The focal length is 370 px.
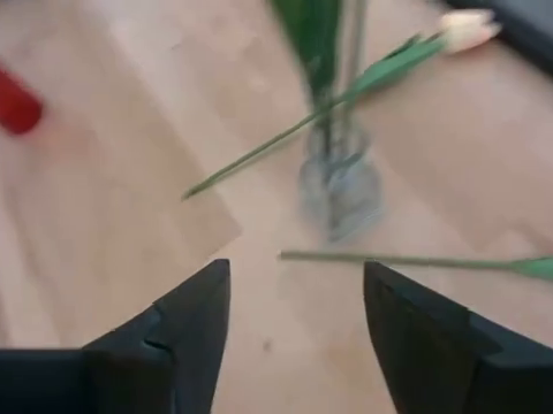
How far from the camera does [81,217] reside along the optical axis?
0.37 metres

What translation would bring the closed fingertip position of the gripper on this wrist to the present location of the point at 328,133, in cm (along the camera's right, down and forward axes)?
(2.6, -6.5, 13.0)

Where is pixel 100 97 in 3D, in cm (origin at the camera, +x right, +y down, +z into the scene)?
(-20.7, -12.9, 43.0)

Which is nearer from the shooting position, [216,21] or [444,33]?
[444,33]

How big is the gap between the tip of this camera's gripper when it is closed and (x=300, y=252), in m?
0.21

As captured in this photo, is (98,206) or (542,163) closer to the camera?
(542,163)

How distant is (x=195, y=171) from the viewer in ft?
1.21

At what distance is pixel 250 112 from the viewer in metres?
0.38

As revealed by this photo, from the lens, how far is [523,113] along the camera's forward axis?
0.33 m

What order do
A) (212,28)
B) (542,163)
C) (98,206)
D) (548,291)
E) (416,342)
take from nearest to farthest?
1. (416,342)
2. (548,291)
3. (542,163)
4. (98,206)
5. (212,28)

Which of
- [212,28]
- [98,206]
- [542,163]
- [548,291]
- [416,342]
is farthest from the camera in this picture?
[212,28]

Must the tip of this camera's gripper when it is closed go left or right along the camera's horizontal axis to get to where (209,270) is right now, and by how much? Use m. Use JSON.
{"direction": "left", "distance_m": 0.024}

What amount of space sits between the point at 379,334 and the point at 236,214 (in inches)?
10.20

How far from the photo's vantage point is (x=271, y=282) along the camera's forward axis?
0.32m

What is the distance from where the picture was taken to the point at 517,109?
334 mm

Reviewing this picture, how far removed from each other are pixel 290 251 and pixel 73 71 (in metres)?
0.36

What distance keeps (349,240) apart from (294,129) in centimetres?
12.3

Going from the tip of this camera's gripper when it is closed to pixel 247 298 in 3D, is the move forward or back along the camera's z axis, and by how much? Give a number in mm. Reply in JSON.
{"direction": "forward", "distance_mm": 204}

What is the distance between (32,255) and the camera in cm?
36.4

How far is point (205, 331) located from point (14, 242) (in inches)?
15.56

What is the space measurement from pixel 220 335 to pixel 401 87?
0.34m

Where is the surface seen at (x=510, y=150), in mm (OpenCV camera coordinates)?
(199, -48, 322)

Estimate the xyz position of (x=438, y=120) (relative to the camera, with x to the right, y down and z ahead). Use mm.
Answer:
(147, -79, 344)

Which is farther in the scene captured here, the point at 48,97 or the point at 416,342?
the point at 48,97

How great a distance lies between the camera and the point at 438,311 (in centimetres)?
7.5

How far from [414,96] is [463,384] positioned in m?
0.34

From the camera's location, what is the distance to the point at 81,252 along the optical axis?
1.170 ft
